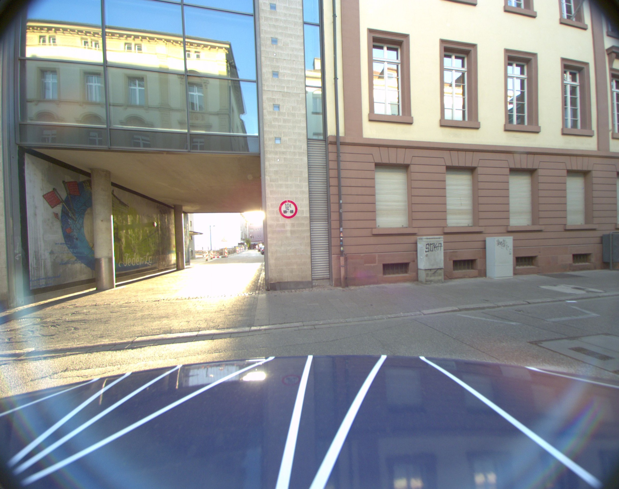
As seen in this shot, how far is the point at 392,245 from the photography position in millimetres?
7225

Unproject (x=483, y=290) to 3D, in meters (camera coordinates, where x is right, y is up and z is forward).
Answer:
(5.30, -1.34, 6.68)

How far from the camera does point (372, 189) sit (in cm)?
702

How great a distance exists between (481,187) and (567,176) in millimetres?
4460

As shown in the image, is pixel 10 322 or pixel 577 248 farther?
pixel 577 248

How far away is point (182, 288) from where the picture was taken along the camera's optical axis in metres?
8.28

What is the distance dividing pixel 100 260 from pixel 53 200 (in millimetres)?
2155

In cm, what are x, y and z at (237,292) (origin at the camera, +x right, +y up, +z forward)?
(-247, -152, 734)

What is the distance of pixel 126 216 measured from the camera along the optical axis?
9.89m

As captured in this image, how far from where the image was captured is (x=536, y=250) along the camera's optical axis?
8.20 m

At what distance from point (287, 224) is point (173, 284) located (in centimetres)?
609

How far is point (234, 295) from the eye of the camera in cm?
683

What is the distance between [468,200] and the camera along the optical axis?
7952mm

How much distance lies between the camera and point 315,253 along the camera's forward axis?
6.94 metres

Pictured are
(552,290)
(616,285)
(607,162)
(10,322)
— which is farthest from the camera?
(607,162)

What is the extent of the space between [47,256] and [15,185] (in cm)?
201

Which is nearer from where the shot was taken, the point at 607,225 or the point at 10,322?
the point at 10,322

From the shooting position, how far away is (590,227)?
28.6 ft

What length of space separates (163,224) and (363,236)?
12529 mm

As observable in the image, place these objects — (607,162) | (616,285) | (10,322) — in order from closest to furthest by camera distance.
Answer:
(10,322) → (616,285) → (607,162)

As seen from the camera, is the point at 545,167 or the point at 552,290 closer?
the point at 552,290

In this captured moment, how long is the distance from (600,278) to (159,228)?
66.5 feet

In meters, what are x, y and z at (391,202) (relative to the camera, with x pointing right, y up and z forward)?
(2.77, 1.51, 7.43)
